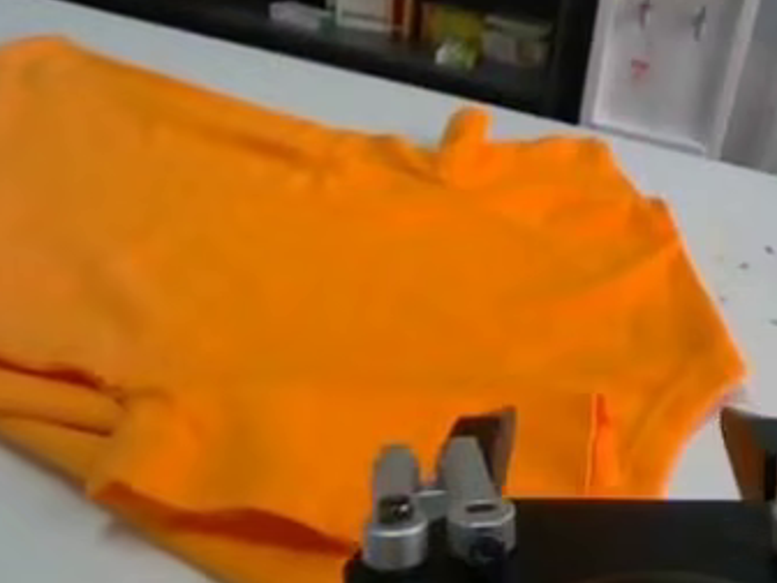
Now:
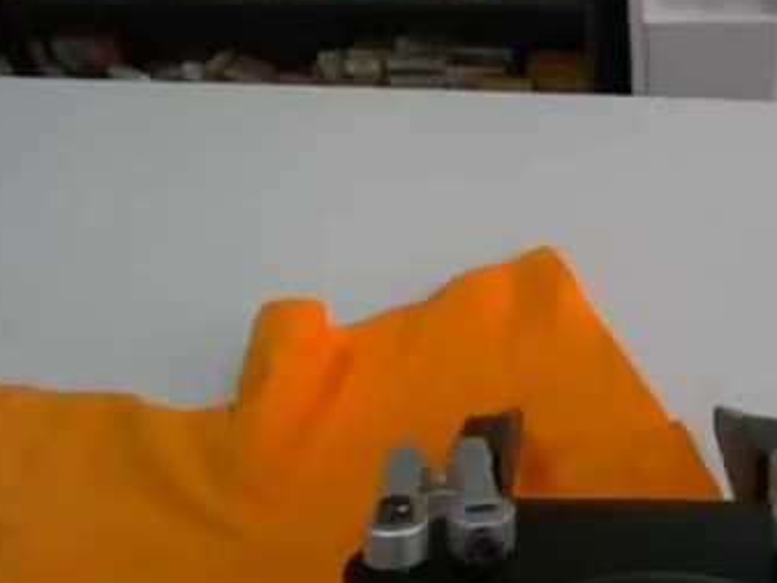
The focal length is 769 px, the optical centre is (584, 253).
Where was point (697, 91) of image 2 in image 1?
hidden
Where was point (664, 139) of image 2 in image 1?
[623, 161]
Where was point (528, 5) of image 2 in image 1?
[494, 85]
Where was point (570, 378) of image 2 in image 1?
[554, 260]
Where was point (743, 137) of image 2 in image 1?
[674, 171]
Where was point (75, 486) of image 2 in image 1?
[238, 252]
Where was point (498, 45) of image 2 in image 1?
hidden
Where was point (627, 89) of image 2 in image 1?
hidden
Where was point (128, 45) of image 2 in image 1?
hidden
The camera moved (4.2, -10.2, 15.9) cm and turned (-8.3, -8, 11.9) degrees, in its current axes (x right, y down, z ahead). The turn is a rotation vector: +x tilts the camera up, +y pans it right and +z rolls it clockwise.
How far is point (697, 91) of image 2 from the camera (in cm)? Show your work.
Match in image 1: hidden, so can't triangulate
Depth ≈ 137.8 cm
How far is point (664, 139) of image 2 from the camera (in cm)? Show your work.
Match in image 1: (623, 161)
Lens distortion: small
With the camera's turn undone = (623, 161) rotated by (8.3, 8, -11.9) degrees = (701, 26)
Shift in y = 26 − 139 = -113 px
Pixels from centre = 26 − 253 = -227 px
Depth = (focal length × move down − pixels from centre × move ahead) ÷ shift = (769 × (-10.2) − (-227) × 15.9) ÷ (-113) = (-7843.8 − (-3609.3)) ÷ (-113) = -4234.5 ÷ (-113) = 37.5 cm
